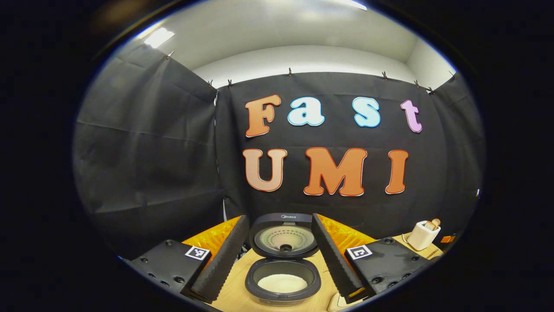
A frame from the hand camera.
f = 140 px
Could you check which is nearer to the camera, the rice cooker seen at <283, 260> or the spot at <269, 193>? Reply in plain English.
I'd say the rice cooker seen at <283, 260>.
depth check: the spot at <271, 227> vs the spot at <162, 164>, which is farther
Reply in plain English.
The spot at <162, 164>.
Distance of the spot at <177, 128> from the lens (inches)? Reply in plain English.
The camera is 26.2 inches from the spot at <177, 128>.
What's the distance to the spot at <173, 89> from the camera position (inches)? Reply in plain English.
22.8 inches from the camera.
Camera distance of the spot at <260, 107> (inches)? Reply in plain English.
I'd say 36.5 inches.
What's the depth of the spot at <364, 169> in this frame (inches)? Reply in plain English.
It's roughly 26.8 inches from the lens.
Give the 3D distance separating the spot at <364, 169> and the rice cooker seen at <283, 260>. In inches, please. Reply in plain English.
Close to 26.3 inches.
Please give distance of the spot at <271, 227> from the spot at <173, 89>. In inches, please. Reply in plain English.
About 38.6 inches, straight-line.
